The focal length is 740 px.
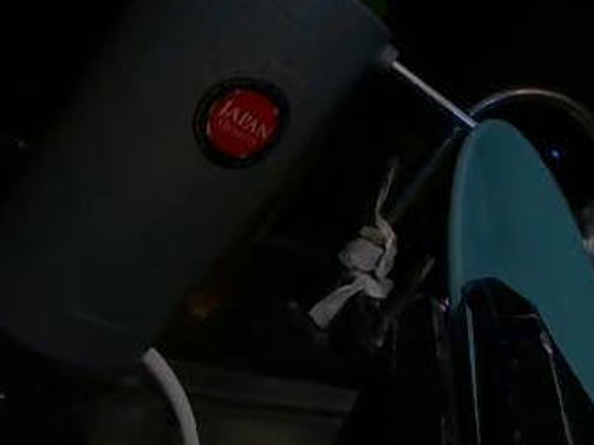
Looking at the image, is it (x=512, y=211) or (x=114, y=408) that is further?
(x=114, y=408)

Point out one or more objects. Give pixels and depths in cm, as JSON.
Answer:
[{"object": "plate", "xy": [542, 256], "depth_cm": 21.6}]

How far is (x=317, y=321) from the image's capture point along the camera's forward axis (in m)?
0.603

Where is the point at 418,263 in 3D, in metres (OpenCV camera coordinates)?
(0.110, 0.037, 0.657)

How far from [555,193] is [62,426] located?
25.7cm

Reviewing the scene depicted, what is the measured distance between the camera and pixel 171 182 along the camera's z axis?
37.3 centimetres

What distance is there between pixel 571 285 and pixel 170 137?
211 mm

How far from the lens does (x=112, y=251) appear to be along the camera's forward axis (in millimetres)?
382

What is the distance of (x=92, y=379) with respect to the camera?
0.445m

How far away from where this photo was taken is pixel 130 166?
36.8 cm

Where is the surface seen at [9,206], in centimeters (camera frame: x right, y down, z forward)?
(-14.5, -0.9, 39.7)

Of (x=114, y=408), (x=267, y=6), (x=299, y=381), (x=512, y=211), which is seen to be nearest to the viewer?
(x=512, y=211)

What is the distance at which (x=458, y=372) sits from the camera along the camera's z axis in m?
0.090

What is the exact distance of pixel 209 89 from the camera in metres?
0.358

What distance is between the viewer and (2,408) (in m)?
0.348

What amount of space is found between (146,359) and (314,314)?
6.85 inches

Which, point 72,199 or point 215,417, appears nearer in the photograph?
point 72,199

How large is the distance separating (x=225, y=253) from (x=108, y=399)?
0.362 feet
